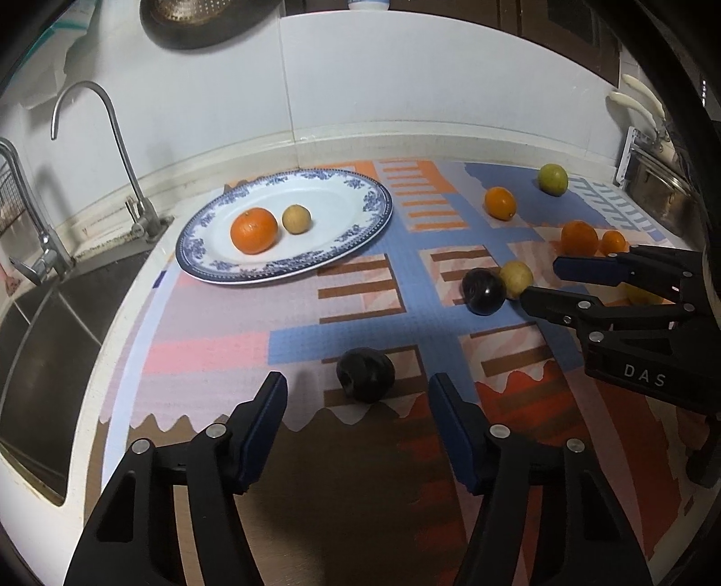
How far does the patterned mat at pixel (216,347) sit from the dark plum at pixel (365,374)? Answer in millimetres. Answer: 102 millimetres
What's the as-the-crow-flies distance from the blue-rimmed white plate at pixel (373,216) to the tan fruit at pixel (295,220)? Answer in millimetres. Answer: 67 millimetres
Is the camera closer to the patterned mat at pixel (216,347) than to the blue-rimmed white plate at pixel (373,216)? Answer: yep
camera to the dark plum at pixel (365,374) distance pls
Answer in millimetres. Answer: 120 millimetres
